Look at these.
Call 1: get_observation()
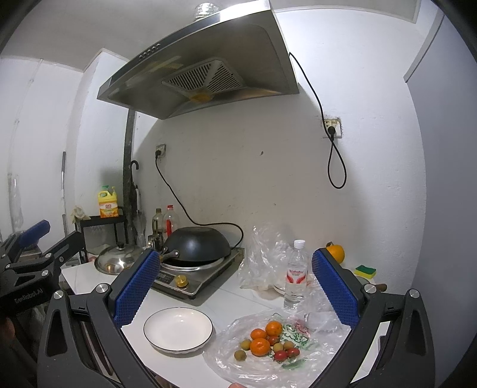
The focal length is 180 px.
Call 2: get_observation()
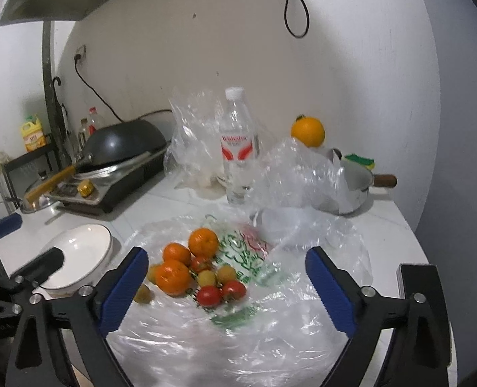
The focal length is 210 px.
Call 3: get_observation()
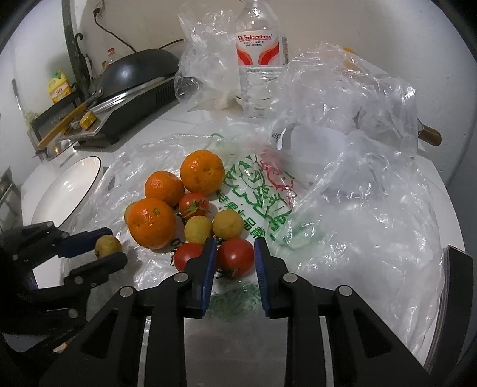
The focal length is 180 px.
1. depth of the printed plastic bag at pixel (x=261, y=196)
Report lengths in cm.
17.3 cm
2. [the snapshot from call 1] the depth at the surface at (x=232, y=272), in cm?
77.0 cm
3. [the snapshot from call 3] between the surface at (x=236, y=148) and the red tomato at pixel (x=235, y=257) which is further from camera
The surface at (x=236, y=148)
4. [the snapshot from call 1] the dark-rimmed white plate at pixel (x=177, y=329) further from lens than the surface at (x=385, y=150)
No
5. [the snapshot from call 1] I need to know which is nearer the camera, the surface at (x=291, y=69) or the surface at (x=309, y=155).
The surface at (x=291, y=69)
